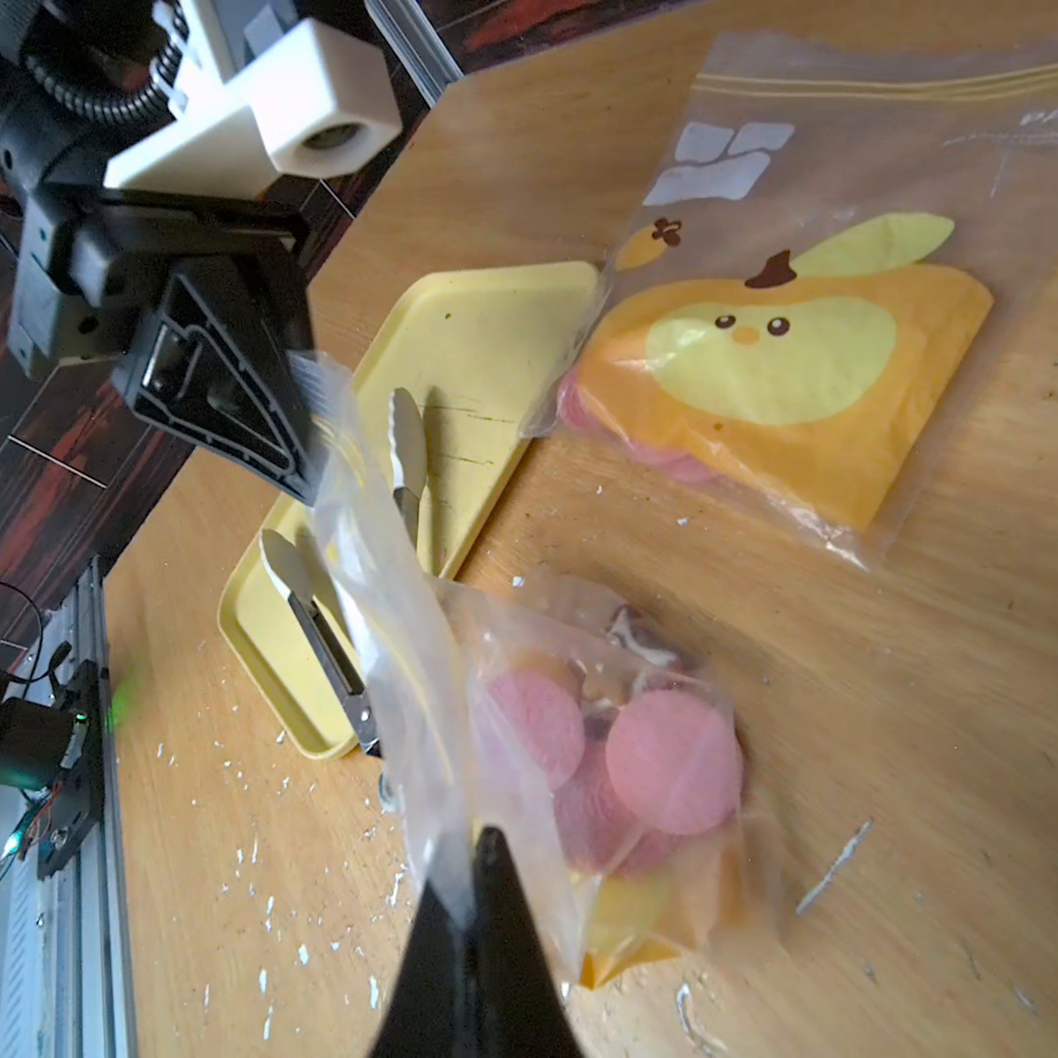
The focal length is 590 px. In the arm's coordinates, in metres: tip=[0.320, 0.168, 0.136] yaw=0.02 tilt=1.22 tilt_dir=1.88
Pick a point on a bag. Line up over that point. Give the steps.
Bag: at (855, 222)
Spot straight below the gripper: (709, 931)
Error right in the image ≈ 0.119 m
Error up in the image ≈ 0.226 m
Image right, in the arm's axes = (cos(yaw), sin(yaw)) = (cos(0.02), sin(0.02)) = (1.000, 0.020)
Image up, in the arm's axes = (-sin(yaw), cos(yaw)) = (-0.020, 1.000)
Move = error right · image right + error up · image up = 0.119 · (1.000, 0.020) + 0.226 · (-0.020, 1.000) = (0.114, 0.228) m
Goal = tip + move = (0.320, 0.168) + (0.114, 0.228) = (0.434, 0.396) m
Distance to move = √(0.114² + 0.228²) = 0.255 m
Lined up before moving (within 0.02 m)? 0.255 ≥ 0.02, so no
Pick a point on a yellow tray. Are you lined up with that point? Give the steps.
Yellow tray: at (473, 339)
Spot straight below the gripper: (709, 931)
Error right in the image ≈ -0.083 m
Error up in the image ≈ 0.327 m
Image right, in the arm's axes = (cos(yaw), sin(yaw)) = (cos(0.02), sin(0.02)) = (1.000, 0.020)
Image up, in the arm's axes = (-sin(yaw), cos(yaw)) = (-0.020, 1.000)
Move = error right · image right + error up · image up = -0.083 · (1.000, 0.020) + 0.327 · (-0.020, 1.000) = (-0.090, 0.325) m
Goal = tip + move = (0.320, 0.168) + (-0.090, 0.325) = (0.230, 0.493) m
Distance to move = √((-0.090)² + 0.325²) = 0.337 m
Lined up (within 0.02 m)? 0.337 ≥ 0.02, so no
